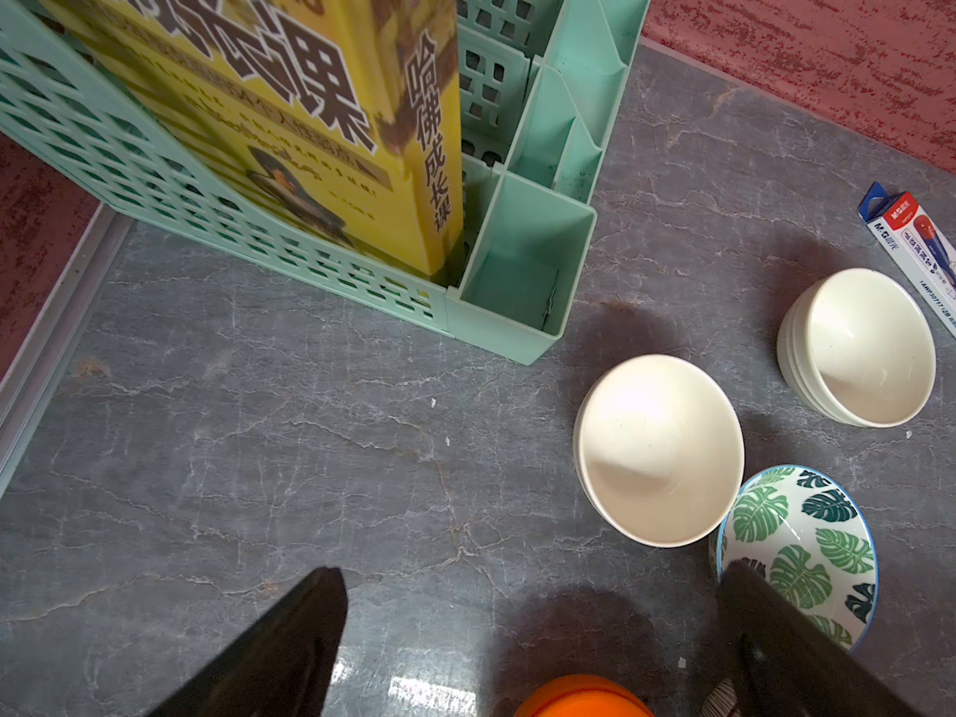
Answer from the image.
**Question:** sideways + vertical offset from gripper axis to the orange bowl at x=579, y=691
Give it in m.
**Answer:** Right 0.028 m; down 0.178 m.

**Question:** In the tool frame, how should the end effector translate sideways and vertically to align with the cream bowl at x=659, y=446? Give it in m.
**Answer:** Right 0.101 m; down 0.112 m.

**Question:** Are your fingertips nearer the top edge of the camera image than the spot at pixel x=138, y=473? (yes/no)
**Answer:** No.

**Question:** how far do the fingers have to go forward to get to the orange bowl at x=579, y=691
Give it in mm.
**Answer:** 63 mm.

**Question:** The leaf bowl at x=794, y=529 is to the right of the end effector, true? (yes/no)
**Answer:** Yes.

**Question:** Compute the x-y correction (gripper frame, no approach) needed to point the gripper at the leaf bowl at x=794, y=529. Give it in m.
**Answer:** Right 0.210 m; down 0.170 m.

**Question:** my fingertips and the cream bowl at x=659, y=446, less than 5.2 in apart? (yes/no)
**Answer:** No.

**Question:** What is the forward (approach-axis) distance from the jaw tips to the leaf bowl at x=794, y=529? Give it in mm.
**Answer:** 164 mm.

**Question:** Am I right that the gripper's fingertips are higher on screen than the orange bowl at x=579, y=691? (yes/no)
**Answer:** Yes.

